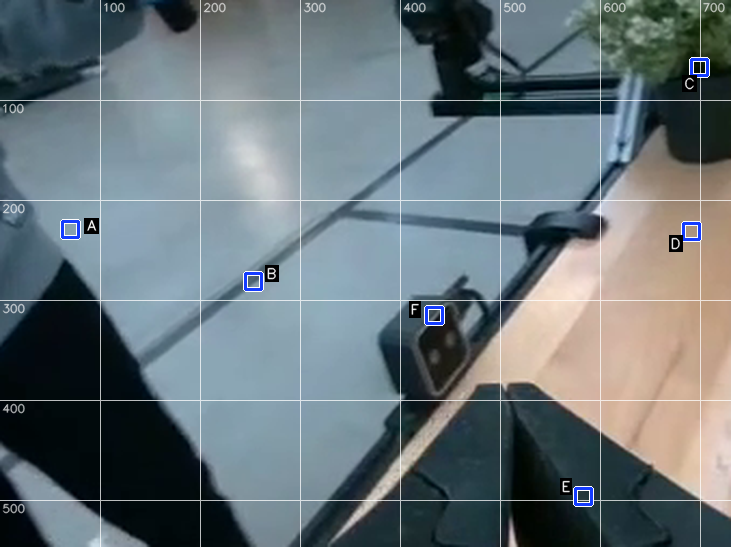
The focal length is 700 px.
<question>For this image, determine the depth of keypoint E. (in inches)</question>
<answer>2.6</answer>
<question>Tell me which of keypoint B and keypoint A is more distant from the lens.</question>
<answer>keypoint A</answer>
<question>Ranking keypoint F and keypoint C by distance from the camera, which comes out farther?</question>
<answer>keypoint C</answer>
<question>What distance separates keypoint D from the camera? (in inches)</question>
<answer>18.9</answer>
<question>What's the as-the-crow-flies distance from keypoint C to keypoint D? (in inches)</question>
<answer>5.0</answer>
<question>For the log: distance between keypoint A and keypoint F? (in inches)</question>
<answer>128.4</answer>
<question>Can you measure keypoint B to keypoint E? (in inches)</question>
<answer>94.0</answer>
